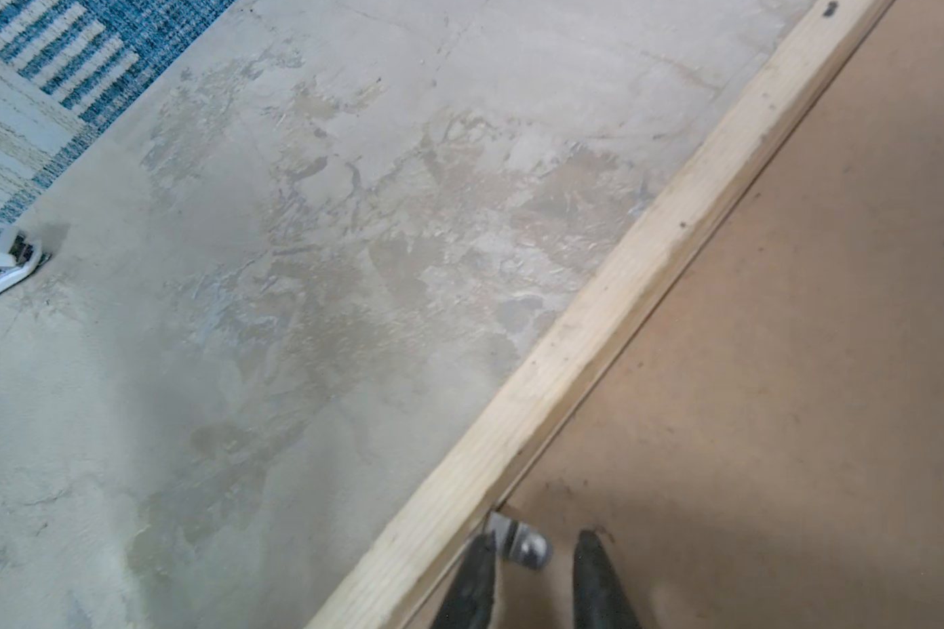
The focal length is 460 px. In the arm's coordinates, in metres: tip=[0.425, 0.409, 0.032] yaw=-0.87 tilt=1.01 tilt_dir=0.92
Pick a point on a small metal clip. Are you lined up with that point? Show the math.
Small metal clip: at (519, 545)
Where the gripper would land if it went straight down: (548, 568)
Error right in the picture ~ -0.006 m
Error up in the picture ~ 0.004 m
Picture right, in the arm's axes = (cos(yaw), sin(yaw)) = (cos(-0.87), sin(-0.87)) = (0.645, -0.764)
Picture up, in the arm's axes = (-sin(yaw), cos(yaw)) = (0.764, 0.645)
Move = error right * picture right + error up * picture up = -0.006 * (0.645, -0.764) + 0.004 * (0.764, 0.645) = (-0.001, 0.007) m
Goal = tip + move = (0.425, 0.409) + (-0.001, 0.007) = (0.424, 0.416) m
Distance to move = sqrt((-0.001)**2 + 0.007**2) = 0.007 m
Lined up (within 0.02 m)? 0.007 < 0.02, so yes
